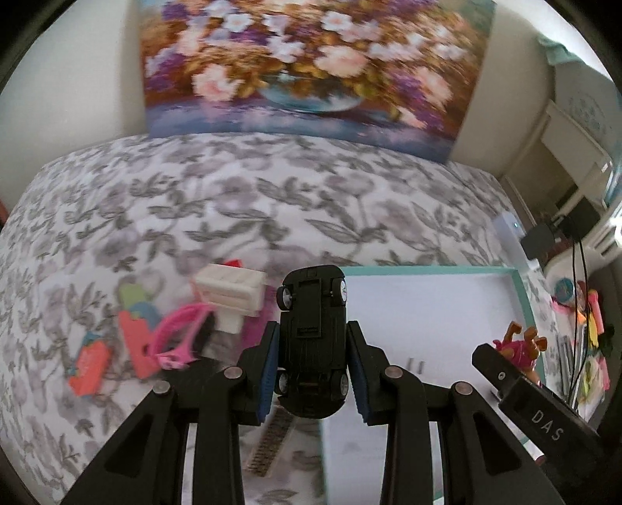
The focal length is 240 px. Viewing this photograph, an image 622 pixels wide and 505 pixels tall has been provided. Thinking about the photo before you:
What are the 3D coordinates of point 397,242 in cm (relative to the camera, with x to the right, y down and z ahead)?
(10.5, -2.9, 27.2)

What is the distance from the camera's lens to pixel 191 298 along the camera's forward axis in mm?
209

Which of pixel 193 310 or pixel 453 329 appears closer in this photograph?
pixel 193 310

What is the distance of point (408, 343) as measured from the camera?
8.23 inches

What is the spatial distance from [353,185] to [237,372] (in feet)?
0.964

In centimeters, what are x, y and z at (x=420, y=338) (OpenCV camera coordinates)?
(11.0, 7.2, 21.3)

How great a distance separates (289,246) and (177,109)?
34.4cm

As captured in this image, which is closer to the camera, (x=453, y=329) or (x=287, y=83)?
(x=453, y=329)

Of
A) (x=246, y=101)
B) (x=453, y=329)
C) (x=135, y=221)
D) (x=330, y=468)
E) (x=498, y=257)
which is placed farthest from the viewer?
(x=246, y=101)

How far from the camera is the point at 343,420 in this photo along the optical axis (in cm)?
17.0

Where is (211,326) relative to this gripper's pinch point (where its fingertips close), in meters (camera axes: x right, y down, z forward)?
(-0.078, 0.012, 0.044)

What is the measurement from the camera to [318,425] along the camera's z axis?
169mm

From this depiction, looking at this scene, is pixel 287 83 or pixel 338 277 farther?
pixel 287 83

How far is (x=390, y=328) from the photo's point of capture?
0.215 meters

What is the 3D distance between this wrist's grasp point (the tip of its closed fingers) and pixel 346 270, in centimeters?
9.5

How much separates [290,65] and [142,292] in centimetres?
37.2

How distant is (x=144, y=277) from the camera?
21.2cm

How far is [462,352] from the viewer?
0.684ft

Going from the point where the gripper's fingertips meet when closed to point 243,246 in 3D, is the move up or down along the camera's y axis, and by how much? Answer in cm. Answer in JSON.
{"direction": "up", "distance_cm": 5.6}

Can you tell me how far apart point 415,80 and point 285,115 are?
0.754ft

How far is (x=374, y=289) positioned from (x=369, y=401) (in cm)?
17.5

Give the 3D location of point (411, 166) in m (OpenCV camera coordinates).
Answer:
(0.178, -0.175, 0.364)

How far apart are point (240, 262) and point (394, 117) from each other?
347 mm

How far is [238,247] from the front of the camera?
24.2cm

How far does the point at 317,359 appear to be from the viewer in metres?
0.093

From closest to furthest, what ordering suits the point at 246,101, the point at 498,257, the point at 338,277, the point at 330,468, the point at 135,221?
1. the point at 338,277
2. the point at 330,468
3. the point at 135,221
4. the point at 498,257
5. the point at 246,101

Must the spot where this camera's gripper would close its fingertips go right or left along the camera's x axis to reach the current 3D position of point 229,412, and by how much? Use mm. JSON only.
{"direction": "left", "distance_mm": 23}
